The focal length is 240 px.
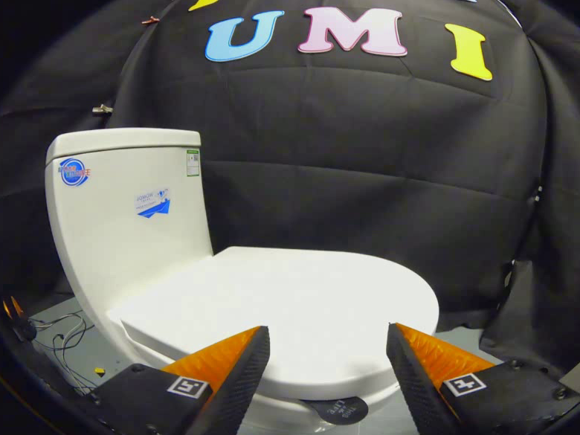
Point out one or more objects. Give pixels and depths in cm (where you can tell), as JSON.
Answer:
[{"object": "dark round sticker", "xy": [344, 410]}, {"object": "tank", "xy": [127, 210], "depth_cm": 31.6}]

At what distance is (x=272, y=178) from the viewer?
77.1 cm

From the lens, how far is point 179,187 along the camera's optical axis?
0.440 m

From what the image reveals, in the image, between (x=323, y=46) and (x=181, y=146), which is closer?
(x=181, y=146)

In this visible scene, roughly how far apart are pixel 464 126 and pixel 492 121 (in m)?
0.127

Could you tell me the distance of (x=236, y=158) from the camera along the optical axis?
0.783 meters

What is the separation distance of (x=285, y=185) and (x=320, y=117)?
0.270 metres

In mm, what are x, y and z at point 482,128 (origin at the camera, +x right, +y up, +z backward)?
(605, 353, -560)

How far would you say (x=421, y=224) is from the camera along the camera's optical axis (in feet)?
2.276

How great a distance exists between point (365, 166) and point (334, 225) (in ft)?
0.774

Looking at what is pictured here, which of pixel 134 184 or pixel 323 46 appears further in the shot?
pixel 323 46

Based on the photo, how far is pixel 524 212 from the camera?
0.575 m

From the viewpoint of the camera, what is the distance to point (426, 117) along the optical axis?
0.607 meters

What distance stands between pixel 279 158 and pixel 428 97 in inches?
20.94

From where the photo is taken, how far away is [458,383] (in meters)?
0.052

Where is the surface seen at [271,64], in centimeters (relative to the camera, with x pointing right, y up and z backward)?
(-8.9, 59.7, -67.5)

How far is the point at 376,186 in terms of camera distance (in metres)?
0.701

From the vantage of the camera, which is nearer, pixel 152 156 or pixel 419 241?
pixel 152 156
